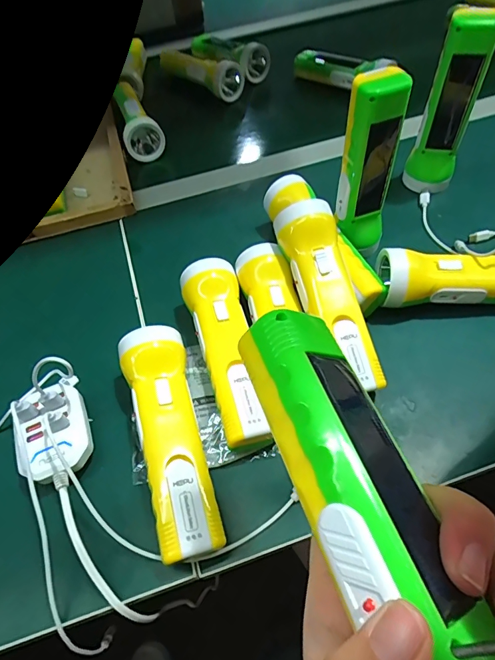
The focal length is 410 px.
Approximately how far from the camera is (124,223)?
1.624 ft

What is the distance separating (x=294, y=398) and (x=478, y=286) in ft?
0.93

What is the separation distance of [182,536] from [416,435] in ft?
0.62

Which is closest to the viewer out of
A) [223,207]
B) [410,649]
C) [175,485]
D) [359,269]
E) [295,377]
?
[410,649]

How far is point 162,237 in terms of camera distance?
0.48 metres

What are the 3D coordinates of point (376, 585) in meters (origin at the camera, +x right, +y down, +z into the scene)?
(0.037, 0.074, 0.119)

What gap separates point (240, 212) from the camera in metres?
0.50

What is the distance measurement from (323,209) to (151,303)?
0.19 metres

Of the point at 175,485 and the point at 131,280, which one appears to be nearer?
the point at 175,485

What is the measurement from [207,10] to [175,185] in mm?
1010

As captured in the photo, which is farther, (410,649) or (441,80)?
(441,80)

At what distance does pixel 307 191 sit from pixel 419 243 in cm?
13.8

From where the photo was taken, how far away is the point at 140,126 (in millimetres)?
554

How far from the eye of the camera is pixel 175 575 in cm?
28.4

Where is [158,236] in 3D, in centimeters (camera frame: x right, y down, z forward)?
(-10.3, -10.8, 47.8)

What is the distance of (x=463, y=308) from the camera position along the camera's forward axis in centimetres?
37.8

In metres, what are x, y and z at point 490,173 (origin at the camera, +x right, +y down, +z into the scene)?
(0.280, -0.180, 0.476)

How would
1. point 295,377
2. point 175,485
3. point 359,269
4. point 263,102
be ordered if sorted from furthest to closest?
point 263,102, point 359,269, point 175,485, point 295,377

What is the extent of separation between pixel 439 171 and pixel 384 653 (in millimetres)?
469

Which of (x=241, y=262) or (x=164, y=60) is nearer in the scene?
(x=241, y=262)

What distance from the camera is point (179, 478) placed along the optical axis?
279mm

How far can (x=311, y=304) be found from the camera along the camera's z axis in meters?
0.34

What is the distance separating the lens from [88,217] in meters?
0.48
